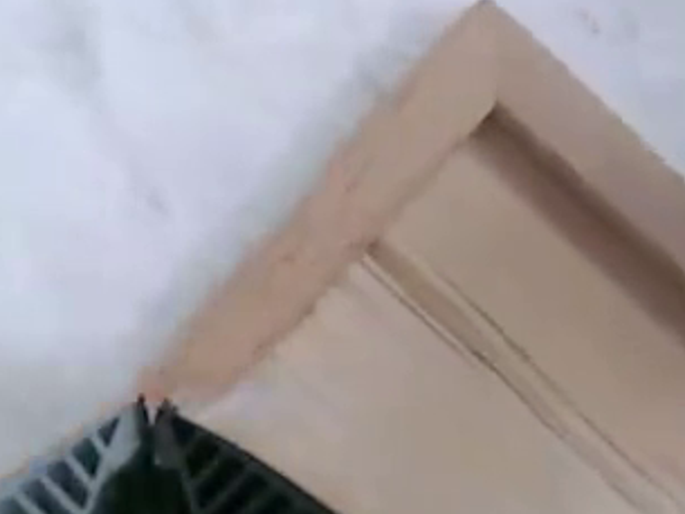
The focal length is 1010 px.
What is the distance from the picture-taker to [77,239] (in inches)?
5.33

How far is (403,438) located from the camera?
0.15 meters

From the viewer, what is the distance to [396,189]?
141 mm

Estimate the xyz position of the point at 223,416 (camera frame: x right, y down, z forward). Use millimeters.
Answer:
(-17, 22, 141)

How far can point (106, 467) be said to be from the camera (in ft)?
0.37

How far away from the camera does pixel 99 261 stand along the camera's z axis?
0.447 feet

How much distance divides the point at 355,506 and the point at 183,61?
67 mm

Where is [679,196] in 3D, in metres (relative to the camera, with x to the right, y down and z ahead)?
(0.046, -0.008, 0.148)

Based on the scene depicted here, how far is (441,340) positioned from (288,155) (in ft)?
0.11

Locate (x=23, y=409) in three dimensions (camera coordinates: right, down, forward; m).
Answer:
(-0.044, 0.021, 0.136)

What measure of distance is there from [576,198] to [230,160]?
48 millimetres

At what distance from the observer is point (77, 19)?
13.3 cm

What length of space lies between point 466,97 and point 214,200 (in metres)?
0.04

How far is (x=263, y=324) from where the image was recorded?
14.0cm

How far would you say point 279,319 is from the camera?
14.0 centimetres

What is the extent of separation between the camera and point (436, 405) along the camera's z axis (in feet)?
0.48
